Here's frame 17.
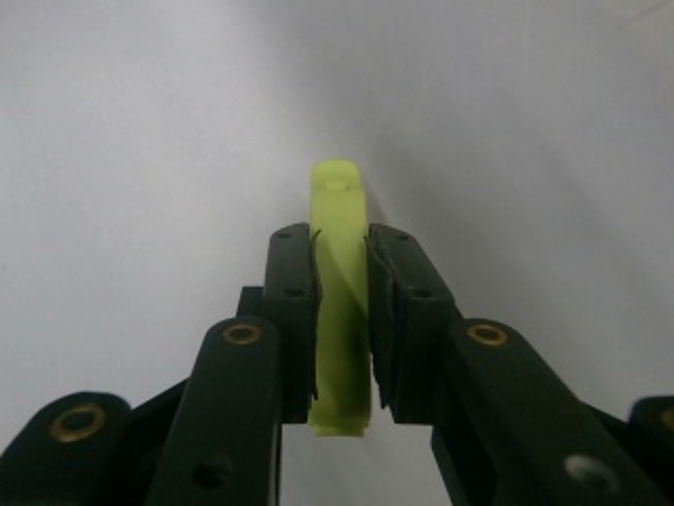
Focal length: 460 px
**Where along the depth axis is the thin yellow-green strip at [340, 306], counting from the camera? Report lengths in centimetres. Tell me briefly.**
9.4 cm or so.

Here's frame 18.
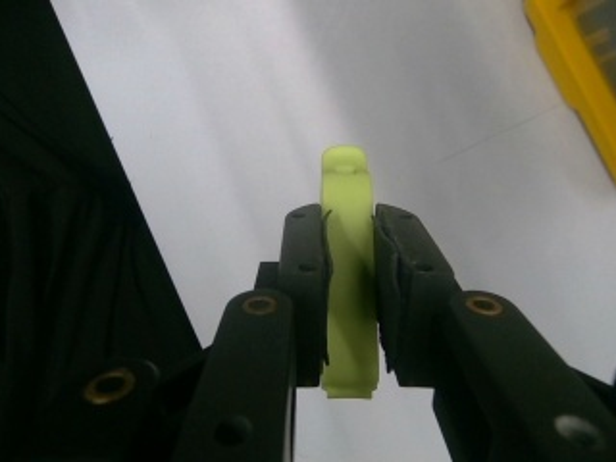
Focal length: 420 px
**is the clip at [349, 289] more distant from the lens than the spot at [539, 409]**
yes

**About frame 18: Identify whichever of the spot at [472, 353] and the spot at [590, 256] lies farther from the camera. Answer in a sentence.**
The spot at [590, 256] lies farther out.

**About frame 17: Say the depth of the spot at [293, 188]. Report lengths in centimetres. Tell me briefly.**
14.2 cm, roughly.

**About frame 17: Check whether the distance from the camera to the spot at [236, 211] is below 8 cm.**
no

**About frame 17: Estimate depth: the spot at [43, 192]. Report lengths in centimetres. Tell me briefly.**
13.9 cm.

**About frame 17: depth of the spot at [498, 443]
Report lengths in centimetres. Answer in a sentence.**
It's 5.5 cm away.

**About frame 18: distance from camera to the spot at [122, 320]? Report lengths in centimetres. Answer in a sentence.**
It's 38.6 cm away.

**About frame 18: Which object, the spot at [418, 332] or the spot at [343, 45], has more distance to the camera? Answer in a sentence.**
The more distant is the spot at [343, 45].

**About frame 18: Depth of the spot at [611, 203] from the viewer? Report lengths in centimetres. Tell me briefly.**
Roughly 28.3 cm from the viewpoint.

